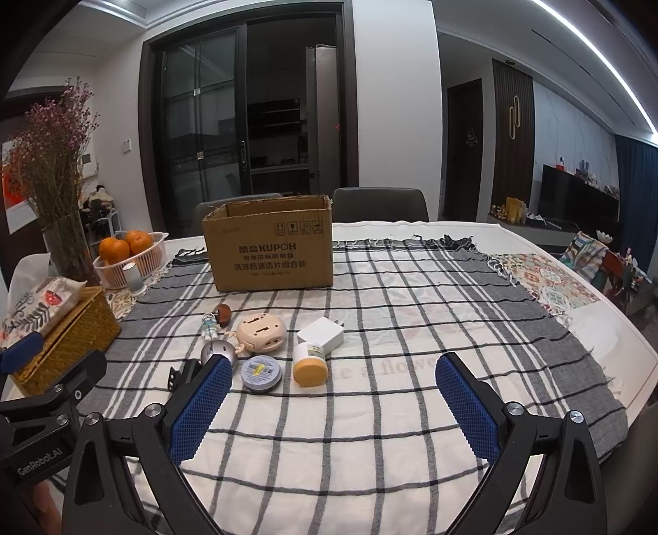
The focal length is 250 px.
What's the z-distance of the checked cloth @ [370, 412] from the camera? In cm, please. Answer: 25.0 centimeters
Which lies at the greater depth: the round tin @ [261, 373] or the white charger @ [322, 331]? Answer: the white charger
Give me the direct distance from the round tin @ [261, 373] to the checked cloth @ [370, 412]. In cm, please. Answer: 13.4 centimeters
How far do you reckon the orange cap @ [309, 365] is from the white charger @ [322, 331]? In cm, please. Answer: 7.5 centimeters
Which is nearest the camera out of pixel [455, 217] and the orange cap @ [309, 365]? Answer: the orange cap @ [309, 365]
